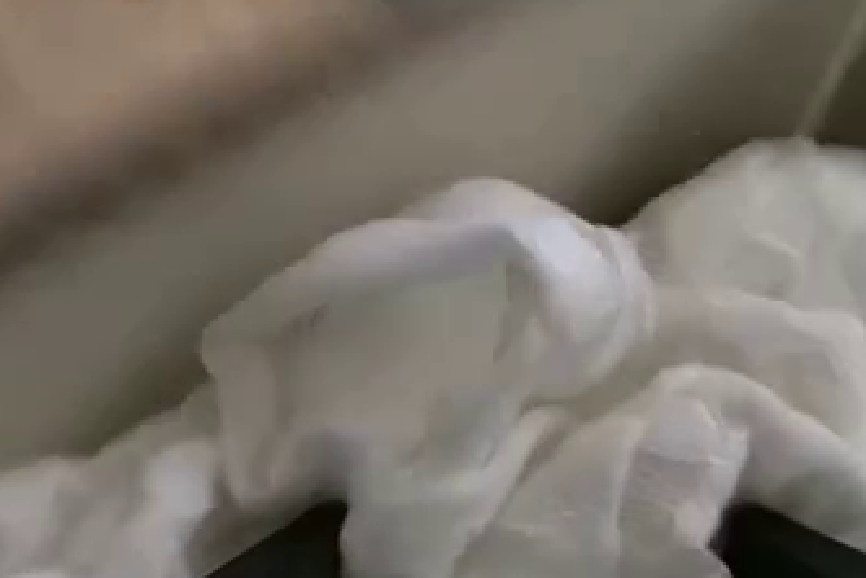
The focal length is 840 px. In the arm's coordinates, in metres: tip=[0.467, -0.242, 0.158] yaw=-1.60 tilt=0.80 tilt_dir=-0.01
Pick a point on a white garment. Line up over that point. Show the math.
White garment: pixel (504, 317)
Going straight down, the gripper lands at: (534, 540)
Offset right in the image ≈ -0.005 m
Offset up in the image ≈ 0.020 m
Image right, in the arm's axes = (cos(yaw), sin(yaw)) = (cos(-1.60), sin(-1.60)) = (-0.029, -1.000)
Image up, in the arm's axes = (-sin(yaw), cos(yaw)) = (1.000, -0.029)
Move = offset right * image right + offset up * image up = -0.005 * (-0.029, -1.000) + 0.020 * (1.000, -0.029) = (0.020, 0.004) m
New position = tip + move = (0.467, -0.242) + (0.020, 0.004) = (0.487, -0.238) m
Length of the move = sqrt(0.020^2 + 0.004^2) = 0.02040 m
Lined up to begin with (within 0.02 m)? 0.02040 >= 0.02, so no
